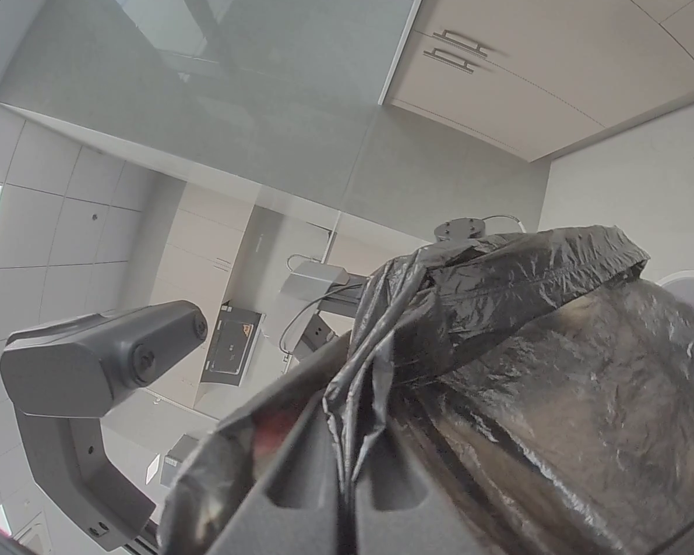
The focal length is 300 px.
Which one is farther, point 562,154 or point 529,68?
point 562,154

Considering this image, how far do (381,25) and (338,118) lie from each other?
0.483 meters

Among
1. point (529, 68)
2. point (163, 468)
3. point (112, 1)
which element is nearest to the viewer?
point (529, 68)

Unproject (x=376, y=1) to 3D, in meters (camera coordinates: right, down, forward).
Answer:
(0.137, -1.173, 0.970)

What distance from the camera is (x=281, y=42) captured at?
967 mm

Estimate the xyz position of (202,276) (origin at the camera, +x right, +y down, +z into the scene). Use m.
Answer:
(-1.355, 0.018, 2.674)

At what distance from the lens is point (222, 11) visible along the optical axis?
0.929 meters

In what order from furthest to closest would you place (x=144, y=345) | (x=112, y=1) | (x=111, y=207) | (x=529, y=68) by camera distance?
1. (x=111, y=207)
2. (x=112, y=1)
3. (x=529, y=68)
4. (x=144, y=345)

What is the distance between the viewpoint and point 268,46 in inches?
38.01

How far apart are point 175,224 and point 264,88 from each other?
6.914 feet

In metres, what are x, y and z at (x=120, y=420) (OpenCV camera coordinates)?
(-2.867, 1.938, 3.168)

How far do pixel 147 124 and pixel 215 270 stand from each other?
1847 millimetres

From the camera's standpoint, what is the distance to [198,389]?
2.866m

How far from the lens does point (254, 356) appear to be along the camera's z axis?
3.165m

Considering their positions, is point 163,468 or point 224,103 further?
point 163,468

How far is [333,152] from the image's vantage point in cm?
103.1

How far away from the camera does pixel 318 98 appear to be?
1.005 metres

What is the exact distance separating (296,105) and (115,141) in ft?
2.815

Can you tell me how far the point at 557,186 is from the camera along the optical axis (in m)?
1.032

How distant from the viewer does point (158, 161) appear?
123.0 centimetres

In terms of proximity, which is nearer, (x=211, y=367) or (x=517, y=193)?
(x=517, y=193)

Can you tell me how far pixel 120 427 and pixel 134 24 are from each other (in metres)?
4.338

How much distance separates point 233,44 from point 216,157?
0.498 metres
